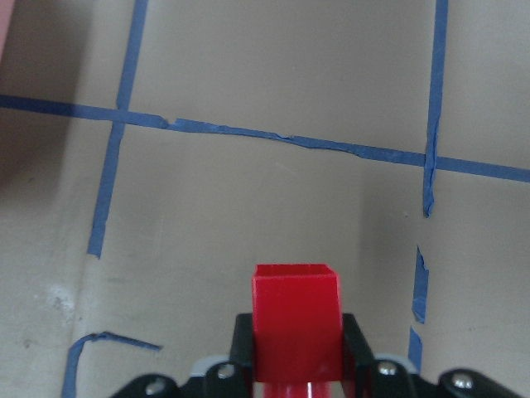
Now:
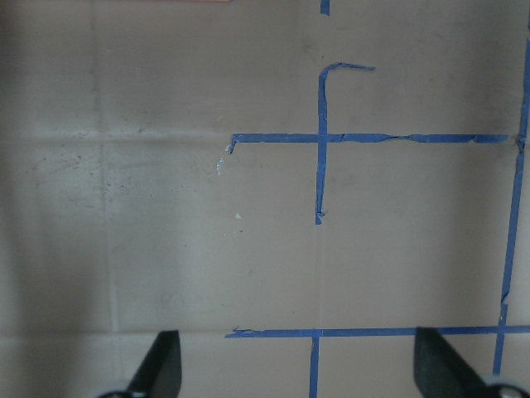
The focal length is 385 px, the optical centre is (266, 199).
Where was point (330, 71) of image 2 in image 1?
[87, 342]
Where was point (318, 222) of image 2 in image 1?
out of view
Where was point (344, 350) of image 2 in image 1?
out of view
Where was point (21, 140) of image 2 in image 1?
out of view
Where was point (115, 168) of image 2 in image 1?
out of view
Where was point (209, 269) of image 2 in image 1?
out of view
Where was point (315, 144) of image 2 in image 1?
out of view
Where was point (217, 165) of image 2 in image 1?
out of view
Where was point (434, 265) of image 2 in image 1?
out of view
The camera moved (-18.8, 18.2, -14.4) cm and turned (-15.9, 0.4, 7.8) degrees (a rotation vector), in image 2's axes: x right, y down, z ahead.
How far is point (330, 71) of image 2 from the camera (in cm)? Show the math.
Same point in image 1: (87, 342)
Lens distortion: small
Without the rotation = (87, 342) rotated by (15.9, -0.4, -7.8) degrees = (109, 251)
Parallax in x = 109 - 330 = -221 px
Pixels from centre = 109 - 266 = -157 px
Depth = (focal length × move right - pixels from centre × move ahead) / parallax = (385 × (-18.8) - (-157) × (-14.4)) / (-221) = (-7238 - 2260.8) / (-221) = -9498.8 / (-221) = 43.0 cm
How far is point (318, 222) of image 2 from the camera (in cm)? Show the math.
Same point in image 1: out of view, so can't triangulate
Estimated depth ≈ 46.2 cm
